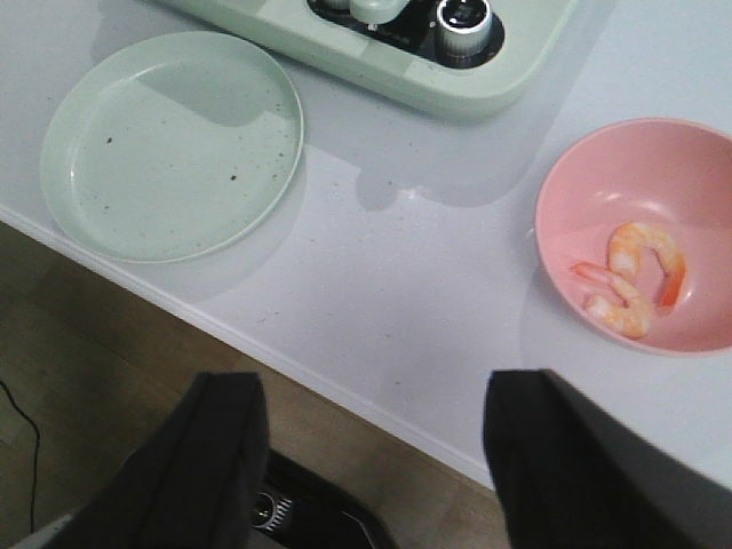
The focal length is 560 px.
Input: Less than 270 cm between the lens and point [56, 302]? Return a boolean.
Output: true
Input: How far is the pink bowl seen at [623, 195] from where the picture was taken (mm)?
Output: 346 mm
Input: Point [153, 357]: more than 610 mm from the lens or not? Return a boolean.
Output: true
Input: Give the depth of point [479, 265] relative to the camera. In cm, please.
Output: 36.0 cm
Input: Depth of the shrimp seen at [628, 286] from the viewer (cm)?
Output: 33.2 cm
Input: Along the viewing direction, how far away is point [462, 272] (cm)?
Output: 35.9 cm
